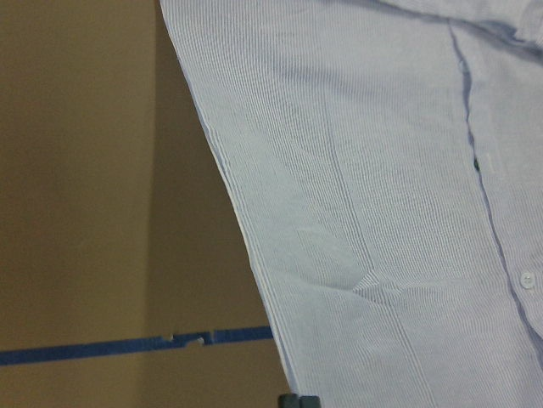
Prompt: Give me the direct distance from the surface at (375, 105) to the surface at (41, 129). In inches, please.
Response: About 9.8 inches.

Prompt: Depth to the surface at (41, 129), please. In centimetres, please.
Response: About 27.8 centimetres.

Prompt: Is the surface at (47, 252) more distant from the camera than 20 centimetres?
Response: Yes.

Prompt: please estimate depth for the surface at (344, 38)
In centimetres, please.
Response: About 31.6 centimetres.

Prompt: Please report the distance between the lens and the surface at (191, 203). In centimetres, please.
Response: About 28.9 centimetres.

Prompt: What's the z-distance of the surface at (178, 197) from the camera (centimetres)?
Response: About 28.8 centimetres.

